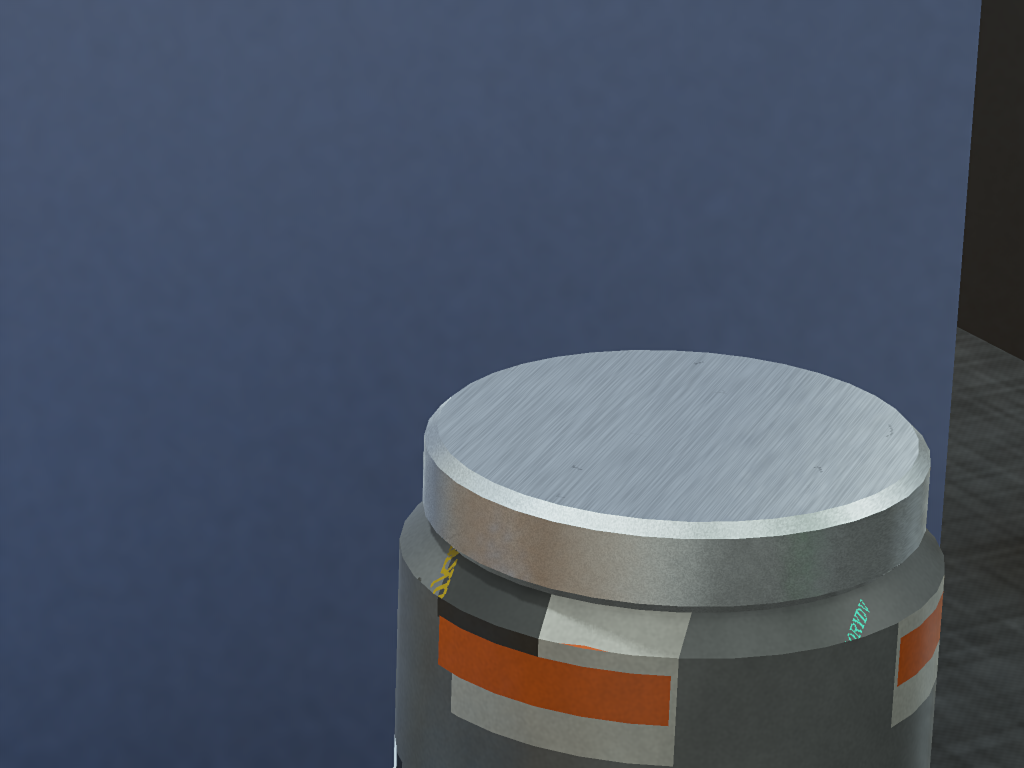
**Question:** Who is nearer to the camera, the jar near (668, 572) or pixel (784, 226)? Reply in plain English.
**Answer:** Of the two, the jar near (668, 572) and pixel (784, 226), the one nearest the camera is the jar near (668, 572).

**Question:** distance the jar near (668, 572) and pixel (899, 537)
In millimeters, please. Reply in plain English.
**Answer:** A straight line from the jar near (668, 572) to pixel (899, 537) would be 41 millimeters long.

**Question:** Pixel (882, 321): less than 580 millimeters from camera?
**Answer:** No

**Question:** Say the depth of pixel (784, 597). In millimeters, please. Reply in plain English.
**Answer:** Looking through the camera, pixel (784, 597) is about 599 millimeters away.

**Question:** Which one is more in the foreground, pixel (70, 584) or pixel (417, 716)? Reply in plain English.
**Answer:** Comparing pixel (70, 584) and pixel (417, 716), the smaller distance from the camera belongs to pixel (417, 716).

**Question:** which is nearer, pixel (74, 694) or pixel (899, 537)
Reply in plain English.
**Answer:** Between pixel (74, 694) and pixel (899, 537), the lens is nearest to pixel (899, 537).

